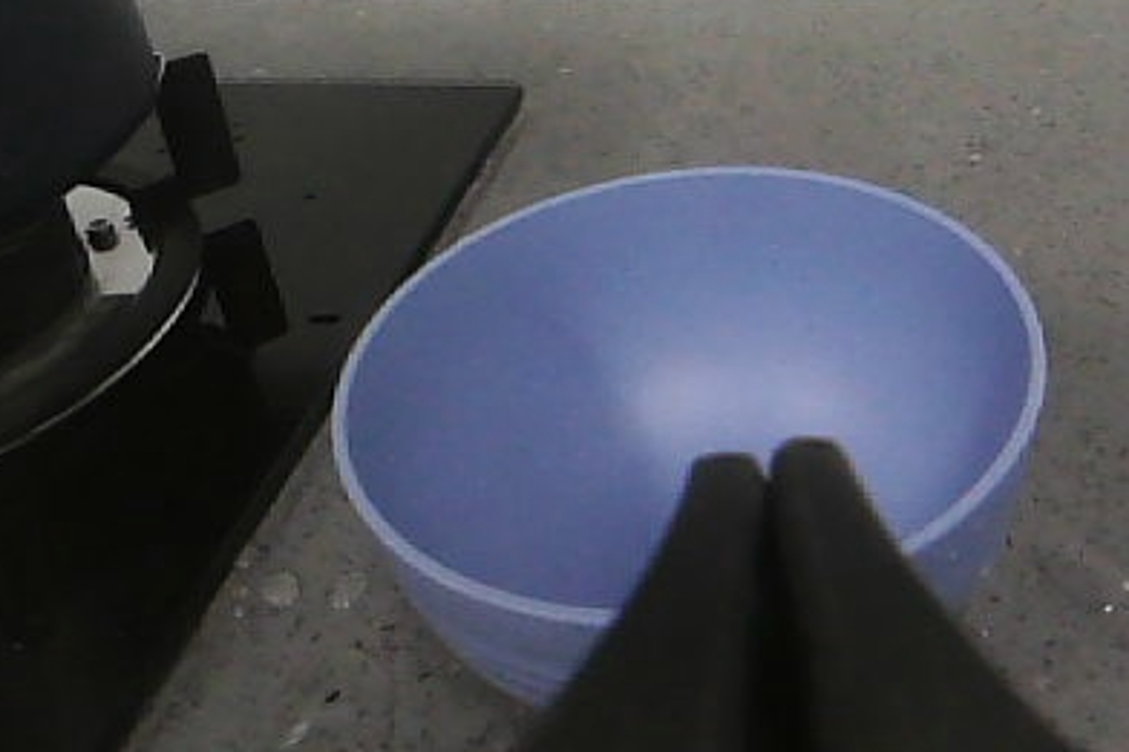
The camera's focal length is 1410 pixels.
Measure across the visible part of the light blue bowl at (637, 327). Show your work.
Real span ≈ 14.1 cm
Opposite edges: (346, 491), (1041, 337)
Span in pixels = √((1041 - 346)² + (491 - 337)²) = 712 px
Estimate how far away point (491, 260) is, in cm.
34.4
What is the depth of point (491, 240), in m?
0.34
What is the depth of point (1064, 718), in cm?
30.0
